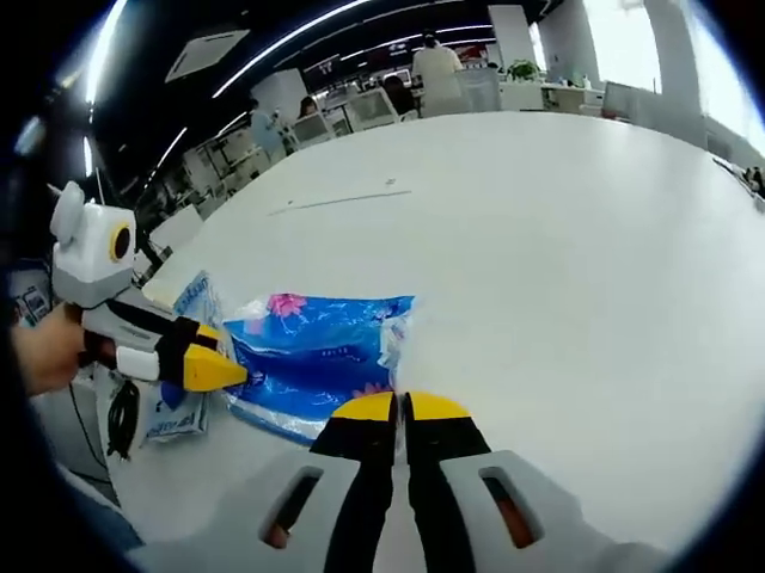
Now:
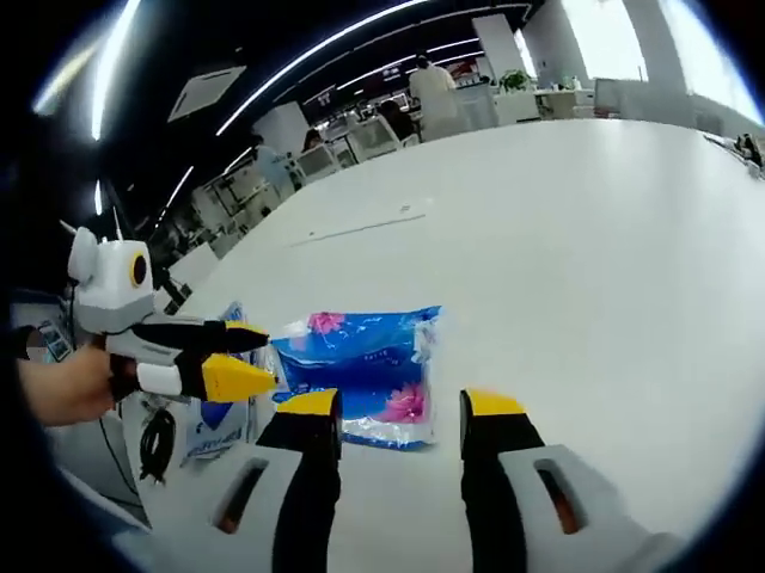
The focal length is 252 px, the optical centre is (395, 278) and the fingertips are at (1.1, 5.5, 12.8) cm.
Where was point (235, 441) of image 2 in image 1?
[190, 426]
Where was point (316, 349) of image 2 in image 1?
[272, 334]
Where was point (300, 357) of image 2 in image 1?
[253, 343]
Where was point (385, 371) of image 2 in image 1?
[346, 369]
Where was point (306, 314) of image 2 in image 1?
[266, 294]
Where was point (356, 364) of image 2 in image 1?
[314, 358]
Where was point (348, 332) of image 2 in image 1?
[308, 318]
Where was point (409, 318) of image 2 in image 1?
[377, 306]
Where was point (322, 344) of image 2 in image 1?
[279, 328]
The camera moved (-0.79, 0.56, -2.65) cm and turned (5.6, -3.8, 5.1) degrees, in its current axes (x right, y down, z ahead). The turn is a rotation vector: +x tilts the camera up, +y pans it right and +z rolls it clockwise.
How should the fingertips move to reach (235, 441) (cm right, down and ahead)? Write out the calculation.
Same point in image 1: (190, 426)
Lens distortion: too large to triangulate
Estimated depth ≈ 14.1 cm
Right of the camera ≈ -13.0 cm
Down from the camera ≈ 13.3 cm
From the fingertips = (right, down, depth) - fingertips = (-13.0, 13.3, 14.1) - (1.1, 5.5, 12.8) = (-14.1, 7.8, 1.3) cm
Between the fingers? no
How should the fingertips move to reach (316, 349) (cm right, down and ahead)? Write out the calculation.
Same point in image 1: (272, 334)
Lens distortion: too large to triangulate
Estimated depth ≈ 18.4 cm
Right of the camera ≈ -6.2 cm
Down from the camera ≈ 5.5 cm
From the fingertips = (right, down, depth) - fingertips = (-6.2, 5.5, 18.4) - (1.1, 5.5, 12.8) = (-7.3, 0.0, 5.6) cm
Between the fingers? no
